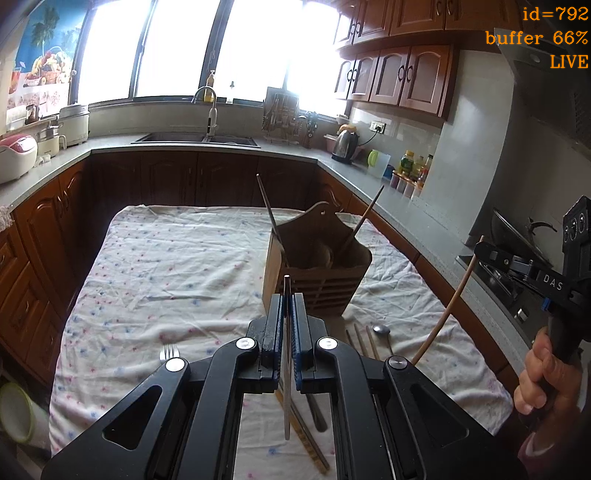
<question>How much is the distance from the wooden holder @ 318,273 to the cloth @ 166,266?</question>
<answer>0.291 meters.</answer>
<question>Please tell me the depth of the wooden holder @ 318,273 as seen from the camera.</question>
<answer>0.311 meters.</answer>
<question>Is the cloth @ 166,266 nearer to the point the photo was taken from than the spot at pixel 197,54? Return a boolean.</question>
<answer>True</answer>
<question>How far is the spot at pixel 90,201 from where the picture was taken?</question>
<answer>1.015 meters.</answer>
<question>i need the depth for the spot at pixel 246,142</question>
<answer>1.365 meters.</answer>
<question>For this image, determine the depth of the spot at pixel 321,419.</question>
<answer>0.226 meters.</answer>
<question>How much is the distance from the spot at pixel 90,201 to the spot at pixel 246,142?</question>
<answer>1.094 meters.</answer>
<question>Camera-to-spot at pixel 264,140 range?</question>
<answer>1.573 meters.</answer>
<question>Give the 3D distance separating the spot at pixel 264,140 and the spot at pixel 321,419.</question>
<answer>1.682 meters.</answer>
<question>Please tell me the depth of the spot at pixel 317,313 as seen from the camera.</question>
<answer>0.373 meters.</answer>
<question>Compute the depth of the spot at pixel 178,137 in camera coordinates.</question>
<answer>1.368 meters.</answer>
